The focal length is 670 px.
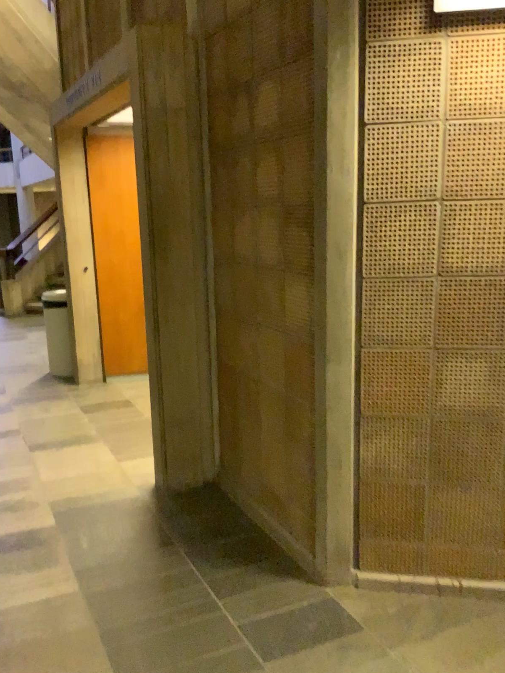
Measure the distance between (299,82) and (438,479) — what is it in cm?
150

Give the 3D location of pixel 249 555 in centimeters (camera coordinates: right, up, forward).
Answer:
(-1, -95, 289)

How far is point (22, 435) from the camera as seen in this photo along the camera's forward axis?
447cm

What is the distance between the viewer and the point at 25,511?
3.35 m

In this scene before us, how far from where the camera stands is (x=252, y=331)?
303 centimetres

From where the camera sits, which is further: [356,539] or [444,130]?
[356,539]

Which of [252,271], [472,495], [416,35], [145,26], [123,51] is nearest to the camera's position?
[416,35]

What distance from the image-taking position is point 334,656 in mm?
2214

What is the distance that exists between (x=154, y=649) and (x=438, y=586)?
107 cm

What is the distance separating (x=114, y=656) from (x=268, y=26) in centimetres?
235

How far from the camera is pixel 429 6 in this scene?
2131mm

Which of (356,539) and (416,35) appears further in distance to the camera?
(356,539)

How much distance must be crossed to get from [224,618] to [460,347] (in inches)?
50.9

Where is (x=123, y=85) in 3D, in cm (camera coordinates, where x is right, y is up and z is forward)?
(-70, 135, 365)

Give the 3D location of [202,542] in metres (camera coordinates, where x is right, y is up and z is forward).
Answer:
(-0.23, -0.93, 3.00)

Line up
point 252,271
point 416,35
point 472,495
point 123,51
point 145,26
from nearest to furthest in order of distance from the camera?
point 416,35, point 472,495, point 252,271, point 145,26, point 123,51

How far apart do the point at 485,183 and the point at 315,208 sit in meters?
0.56

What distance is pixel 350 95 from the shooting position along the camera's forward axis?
2216 millimetres

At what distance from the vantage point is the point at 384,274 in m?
2.33

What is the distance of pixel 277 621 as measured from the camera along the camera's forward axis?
241 cm

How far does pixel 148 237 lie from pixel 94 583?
5.16 ft

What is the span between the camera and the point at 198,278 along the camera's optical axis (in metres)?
3.44

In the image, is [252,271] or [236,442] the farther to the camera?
[236,442]
